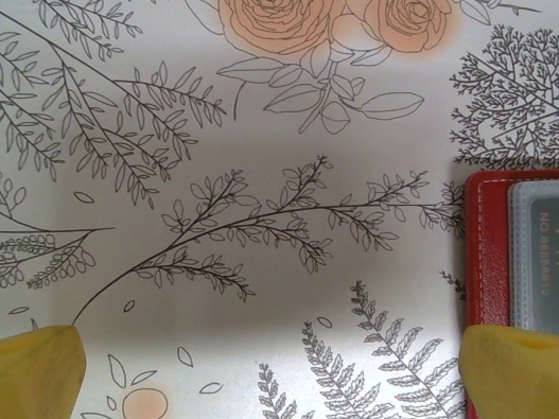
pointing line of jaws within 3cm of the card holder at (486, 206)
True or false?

False

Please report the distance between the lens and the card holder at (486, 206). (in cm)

The card holder at (486, 206) sits about 12.4cm away.

